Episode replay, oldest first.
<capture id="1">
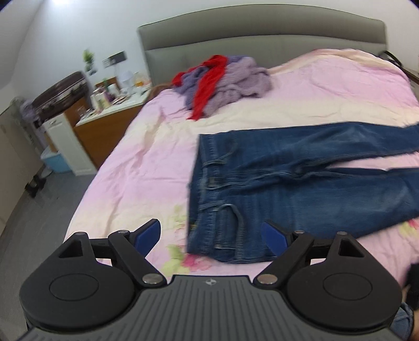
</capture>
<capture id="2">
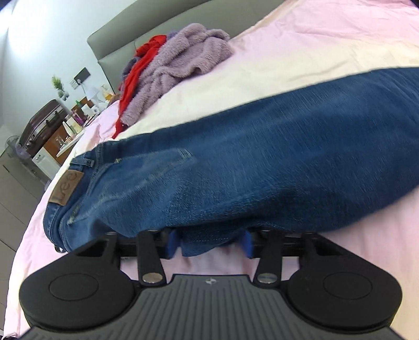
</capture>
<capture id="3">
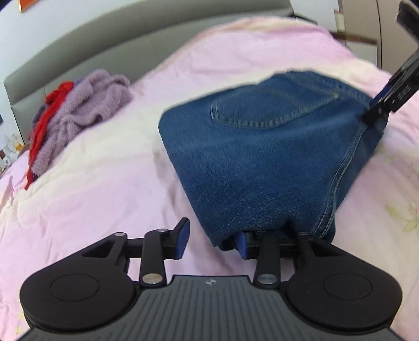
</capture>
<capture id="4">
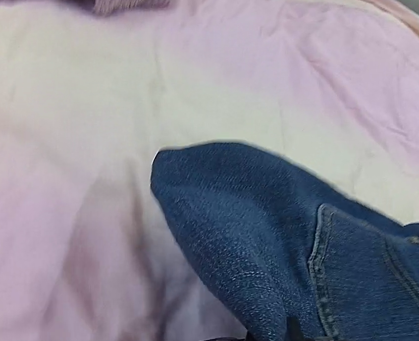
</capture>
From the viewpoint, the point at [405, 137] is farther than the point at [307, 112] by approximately 9cm.
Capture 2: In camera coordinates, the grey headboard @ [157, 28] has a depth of 74cm.
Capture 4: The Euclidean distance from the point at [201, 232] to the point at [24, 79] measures 23cm.
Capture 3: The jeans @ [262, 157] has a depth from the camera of 16cm.
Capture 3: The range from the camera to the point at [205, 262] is 17cm.
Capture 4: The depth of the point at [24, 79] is 28cm.
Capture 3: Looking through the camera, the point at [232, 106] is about 25cm away.
